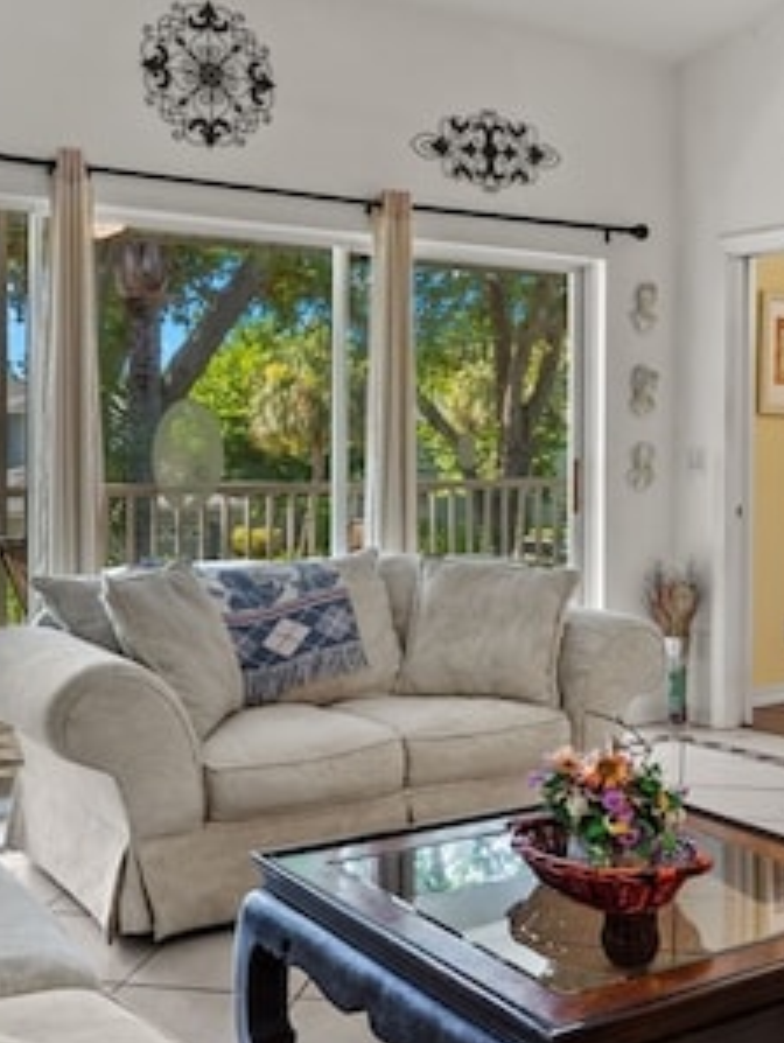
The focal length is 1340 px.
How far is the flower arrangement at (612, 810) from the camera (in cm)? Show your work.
Edges: (539, 802), (686, 803)
Physical size ≈ 24.3 cm
Size in the image = √((686 - 539)² + (803 - 802)²) = 147 px
Depth = focal length · physical size / size in the image = 1340 · 24.3 / 147 = 221.5 cm
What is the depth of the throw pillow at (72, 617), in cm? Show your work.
Edges: (31, 578), (122, 653)
Physical size ≈ 33.2 cm
Size in the image = √((122 - 31)² + (653 - 578)²) = 118 px
Depth = focal length · physical size / size in the image = 1340 · 33.2 / 118 = 377.0 cm
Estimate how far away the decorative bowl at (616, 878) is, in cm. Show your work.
Edges: (512, 838), (711, 868)
Physical size ≈ 32.7 cm
Size in the image = √((711 - 512)² + (868 - 838)²) = 201 px
Depth = focal length · physical size / size in the image = 1340 · 32.7 / 201 = 218.0 cm
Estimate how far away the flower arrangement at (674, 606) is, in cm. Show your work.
Edges: (674, 565), (674, 639)
Physical size ≈ 31.8 cm
Size in the image = 639 - 565 = 74 px
Depth = focal length · physical size / size in the image = 1340 · 31.8 / 74 = 575.8 cm
